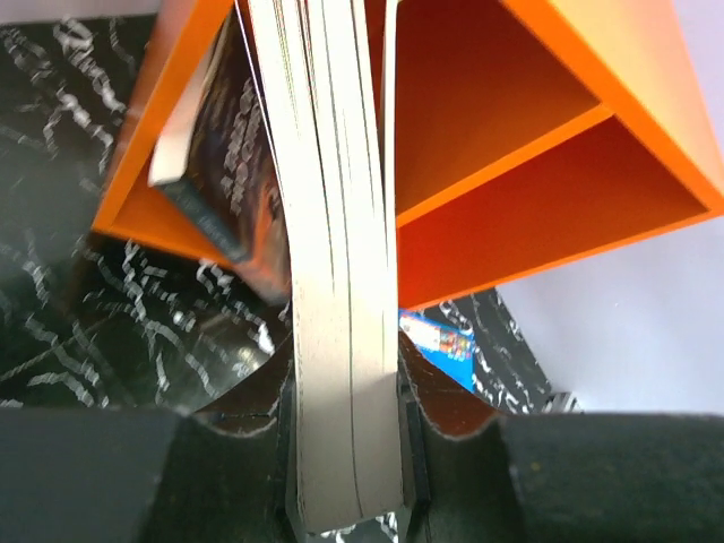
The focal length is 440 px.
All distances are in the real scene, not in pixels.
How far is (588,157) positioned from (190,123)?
331mm

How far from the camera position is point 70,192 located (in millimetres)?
361

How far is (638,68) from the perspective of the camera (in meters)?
0.23

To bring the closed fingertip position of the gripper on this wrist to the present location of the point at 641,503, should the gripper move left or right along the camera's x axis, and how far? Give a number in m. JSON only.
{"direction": "right", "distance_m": 0.021}

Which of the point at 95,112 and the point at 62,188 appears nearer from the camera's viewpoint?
the point at 62,188

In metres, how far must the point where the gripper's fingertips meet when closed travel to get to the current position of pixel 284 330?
0.31

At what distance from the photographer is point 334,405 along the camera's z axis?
97 millimetres

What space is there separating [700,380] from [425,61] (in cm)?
59.7

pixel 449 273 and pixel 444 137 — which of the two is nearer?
pixel 444 137

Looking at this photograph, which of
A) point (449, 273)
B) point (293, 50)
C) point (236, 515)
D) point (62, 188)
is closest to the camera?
point (236, 515)

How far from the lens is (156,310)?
1.240 ft

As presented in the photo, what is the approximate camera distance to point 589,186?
382 millimetres

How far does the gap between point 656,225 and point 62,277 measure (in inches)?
18.06

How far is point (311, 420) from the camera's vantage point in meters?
0.10

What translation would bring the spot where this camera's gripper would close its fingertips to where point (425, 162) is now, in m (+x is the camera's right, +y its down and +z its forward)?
(0.047, -0.101, 0.169)

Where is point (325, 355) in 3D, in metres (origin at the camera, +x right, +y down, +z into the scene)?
(-0.008, 0.017, 0.096)

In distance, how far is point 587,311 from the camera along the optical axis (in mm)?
661

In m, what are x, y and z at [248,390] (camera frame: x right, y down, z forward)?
(-0.023, 0.023, 0.088)

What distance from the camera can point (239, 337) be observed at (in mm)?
418

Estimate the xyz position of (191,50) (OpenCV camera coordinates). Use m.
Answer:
(-0.077, -0.100, 0.195)

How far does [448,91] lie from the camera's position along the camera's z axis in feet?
1.04

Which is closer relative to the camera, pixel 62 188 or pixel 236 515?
pixel 236 515

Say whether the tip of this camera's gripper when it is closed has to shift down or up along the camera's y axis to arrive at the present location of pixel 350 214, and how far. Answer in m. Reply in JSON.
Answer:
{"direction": "up", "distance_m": 0.033}

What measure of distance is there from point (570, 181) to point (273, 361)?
0.37 metres

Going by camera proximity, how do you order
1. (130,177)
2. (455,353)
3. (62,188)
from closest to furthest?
(130,177) < (62,188) < (455,353)

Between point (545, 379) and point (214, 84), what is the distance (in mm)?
673

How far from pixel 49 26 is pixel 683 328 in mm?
799
